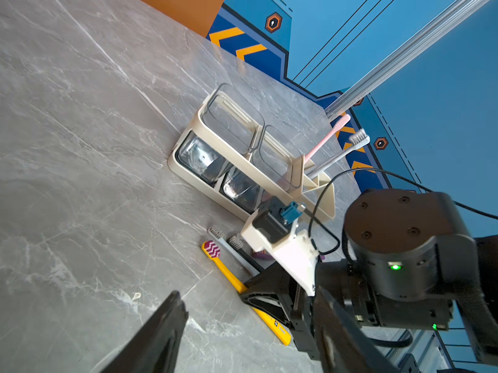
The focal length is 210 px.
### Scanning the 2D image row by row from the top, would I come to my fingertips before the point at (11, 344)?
yes

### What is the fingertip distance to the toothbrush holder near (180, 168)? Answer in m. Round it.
0.23

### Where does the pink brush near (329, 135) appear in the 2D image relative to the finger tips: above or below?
above

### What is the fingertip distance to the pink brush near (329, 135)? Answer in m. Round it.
0.26

